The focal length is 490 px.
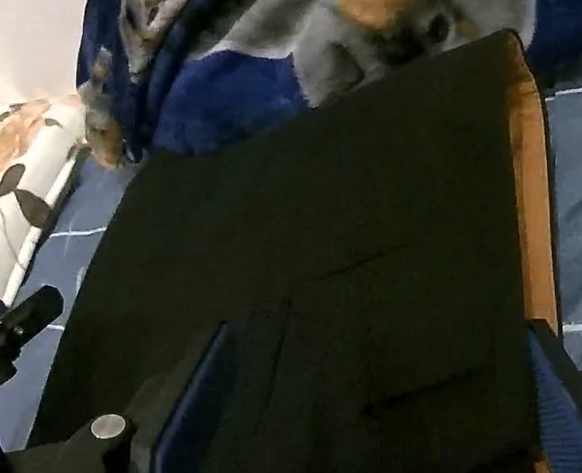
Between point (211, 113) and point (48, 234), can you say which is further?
point (48, 234)

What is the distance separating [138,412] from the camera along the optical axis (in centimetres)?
8.7

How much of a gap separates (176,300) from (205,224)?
0.154 feet

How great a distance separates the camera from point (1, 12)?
0.589 metres

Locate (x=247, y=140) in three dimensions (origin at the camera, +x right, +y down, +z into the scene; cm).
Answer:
(-2.7, -5.9, 29.8)

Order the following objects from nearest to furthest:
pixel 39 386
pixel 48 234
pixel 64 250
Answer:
pixel 39 386
pixel 64 250
pixel 48 234

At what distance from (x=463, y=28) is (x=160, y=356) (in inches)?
8.76

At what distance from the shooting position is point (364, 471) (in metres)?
0.135

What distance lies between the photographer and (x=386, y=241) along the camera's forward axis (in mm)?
180

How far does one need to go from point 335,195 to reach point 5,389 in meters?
0.382

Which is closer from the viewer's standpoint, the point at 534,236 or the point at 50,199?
the point at 534,236

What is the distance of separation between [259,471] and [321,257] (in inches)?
3.47

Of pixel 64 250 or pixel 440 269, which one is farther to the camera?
pixel 64 250

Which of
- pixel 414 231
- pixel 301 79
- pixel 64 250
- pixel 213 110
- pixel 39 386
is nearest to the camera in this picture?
pixel 414 231

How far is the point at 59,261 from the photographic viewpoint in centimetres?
47.4

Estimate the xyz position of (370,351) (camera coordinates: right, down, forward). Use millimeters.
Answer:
(26, 38, 158)

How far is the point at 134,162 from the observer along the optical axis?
410 mm

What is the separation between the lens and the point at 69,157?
1.912 ft

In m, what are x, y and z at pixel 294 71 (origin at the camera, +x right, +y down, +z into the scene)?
(0.000, -0.092, 0.266)

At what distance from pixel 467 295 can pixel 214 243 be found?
0.497 ft

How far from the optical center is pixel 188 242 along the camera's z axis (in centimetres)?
27.8

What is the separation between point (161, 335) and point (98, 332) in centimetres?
6.8

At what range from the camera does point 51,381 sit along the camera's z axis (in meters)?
0.289
